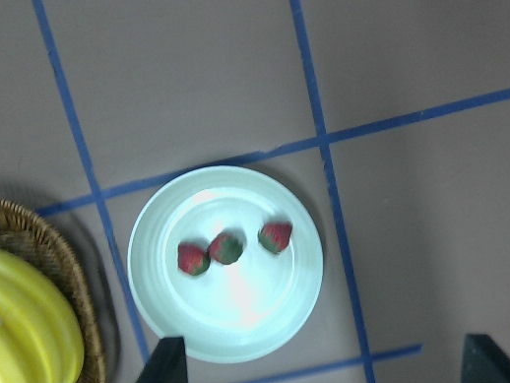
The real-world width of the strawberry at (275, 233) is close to 3.1 centimeters.
